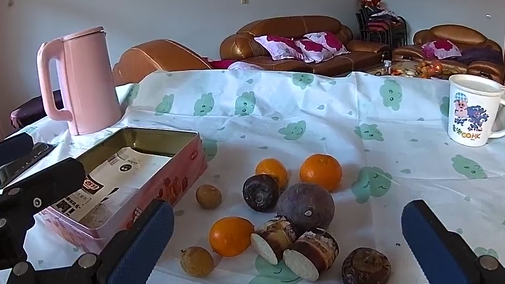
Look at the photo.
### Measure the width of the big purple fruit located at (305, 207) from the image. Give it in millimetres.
49 mm

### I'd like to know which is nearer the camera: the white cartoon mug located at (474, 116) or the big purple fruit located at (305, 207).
the big purple fruit

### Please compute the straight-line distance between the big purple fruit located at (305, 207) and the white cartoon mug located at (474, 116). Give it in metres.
0.306 m

